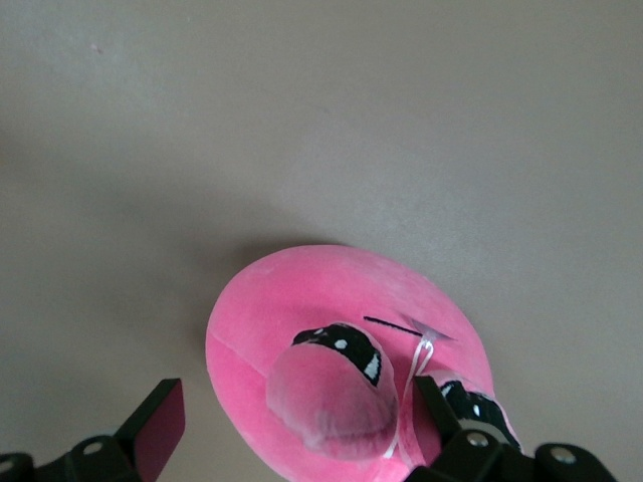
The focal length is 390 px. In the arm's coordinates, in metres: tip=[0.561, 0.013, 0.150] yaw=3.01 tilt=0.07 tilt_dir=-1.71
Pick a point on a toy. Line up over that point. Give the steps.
Toy: at (332, 331)
Going straight down, the gripper lands at: (298, 384)
Offset right in the image ~ 0.015 m
Offset up in the image ~ 0.021 m
Image right, in the arm's axes = (cos(yaw), sin(yaw)) = (cos(3.01), sin(3.01)) = (-0.991, 0.131)
Image up, in the arm's axes = (-sin(yaw), cos(yaw)) = (-0.131, -0.991)
Move = offset right * image right + offset up * image up = 0.015 * (-0.991, 0.131) + 0.021 * (-0.131, -0.991) = (-0.018, -0.019) m
Goal = tip + move = (0.561, 0.013) + (-0.018, -0.019) = (0.543, -0.006) m
Length of the move = sqrt((-0.018)**2 + (-0.019)**2) = 0.026 m
Lined up already (within 0.02 m)? 0.026 >= 0.02, so no
